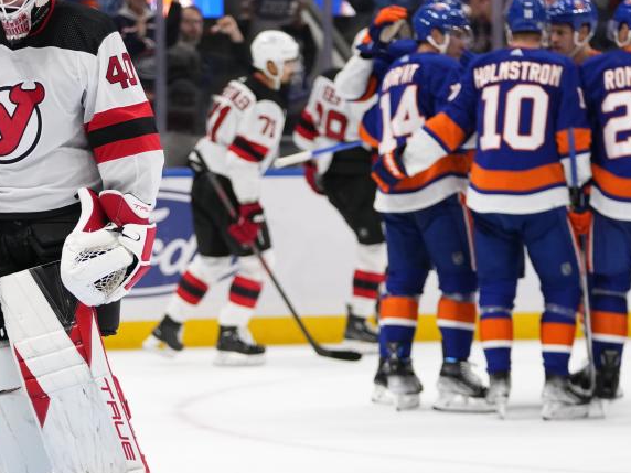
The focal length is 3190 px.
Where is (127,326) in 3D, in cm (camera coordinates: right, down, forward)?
(-88, 43, 1498)

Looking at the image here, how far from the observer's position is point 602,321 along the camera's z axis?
1054 centimetres

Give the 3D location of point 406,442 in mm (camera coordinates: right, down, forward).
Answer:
(277, 627, 9705)

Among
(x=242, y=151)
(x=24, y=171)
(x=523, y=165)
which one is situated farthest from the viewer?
(x=242, y=151)

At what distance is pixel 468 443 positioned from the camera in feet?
31.6

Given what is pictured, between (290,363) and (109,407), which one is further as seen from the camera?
(290,363)

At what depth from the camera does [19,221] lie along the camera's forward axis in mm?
6392

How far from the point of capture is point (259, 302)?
15.2 meters

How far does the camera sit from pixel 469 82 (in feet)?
34.6

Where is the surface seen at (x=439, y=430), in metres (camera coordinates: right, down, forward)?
(0.40, 0.62, 10.22)

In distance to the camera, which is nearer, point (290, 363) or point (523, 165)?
point (523, 165)

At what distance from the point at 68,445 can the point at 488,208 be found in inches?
161

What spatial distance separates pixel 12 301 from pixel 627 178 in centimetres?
439

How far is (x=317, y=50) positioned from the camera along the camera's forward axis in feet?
52.5

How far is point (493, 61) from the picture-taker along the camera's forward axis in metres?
10.4

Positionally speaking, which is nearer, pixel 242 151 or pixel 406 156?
pixel 406 156

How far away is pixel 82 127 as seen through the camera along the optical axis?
6432 mm

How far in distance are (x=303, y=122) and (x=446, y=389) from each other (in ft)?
11.8

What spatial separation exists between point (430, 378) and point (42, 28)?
677 cm

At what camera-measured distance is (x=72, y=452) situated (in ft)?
20.9

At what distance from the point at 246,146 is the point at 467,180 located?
9.31 ft

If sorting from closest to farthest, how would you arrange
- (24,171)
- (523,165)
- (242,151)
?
(24,171)
(523,165)
(242,151)

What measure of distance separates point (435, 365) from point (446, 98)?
10.4 ft
